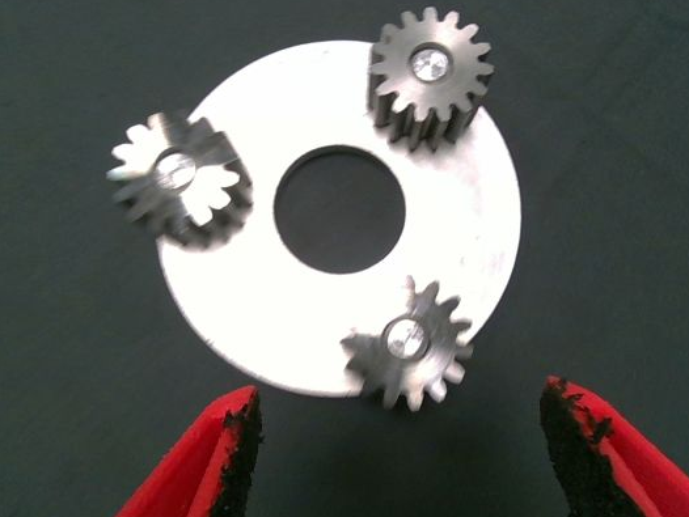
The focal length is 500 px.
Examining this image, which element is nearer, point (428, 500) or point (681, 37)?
point (428, 500)

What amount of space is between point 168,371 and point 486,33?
190mm

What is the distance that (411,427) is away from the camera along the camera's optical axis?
7.47 inches

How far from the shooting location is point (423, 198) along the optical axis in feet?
0.64

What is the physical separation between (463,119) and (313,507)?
0.503 ft

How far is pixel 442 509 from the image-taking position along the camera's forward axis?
185 millimetres

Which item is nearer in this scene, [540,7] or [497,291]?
[497,291]

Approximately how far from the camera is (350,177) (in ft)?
0.67

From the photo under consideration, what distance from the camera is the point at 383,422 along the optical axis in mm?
190

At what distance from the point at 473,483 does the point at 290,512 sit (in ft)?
0.23

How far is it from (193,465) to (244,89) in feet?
0.54

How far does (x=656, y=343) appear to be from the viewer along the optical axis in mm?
192

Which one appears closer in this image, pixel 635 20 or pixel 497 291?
pixel 497 291

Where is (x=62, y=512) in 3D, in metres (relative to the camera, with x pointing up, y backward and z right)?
(-0.096, -0.190, -0.107)

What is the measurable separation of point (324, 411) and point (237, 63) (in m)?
0.15

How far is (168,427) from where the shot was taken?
7.58 inches

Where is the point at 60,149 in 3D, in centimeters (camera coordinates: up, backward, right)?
(4.5, -20.9, -11.6)

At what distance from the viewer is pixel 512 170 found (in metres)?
0.20

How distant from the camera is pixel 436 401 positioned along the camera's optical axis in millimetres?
173

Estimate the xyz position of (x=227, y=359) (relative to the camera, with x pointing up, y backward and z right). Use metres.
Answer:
(-0.039, -0.195, -0.045)
